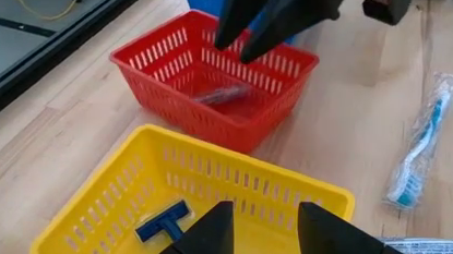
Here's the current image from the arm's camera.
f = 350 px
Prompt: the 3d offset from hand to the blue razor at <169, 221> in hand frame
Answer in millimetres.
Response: 56 mm to the left, 69 mm down and 119 mm forward.

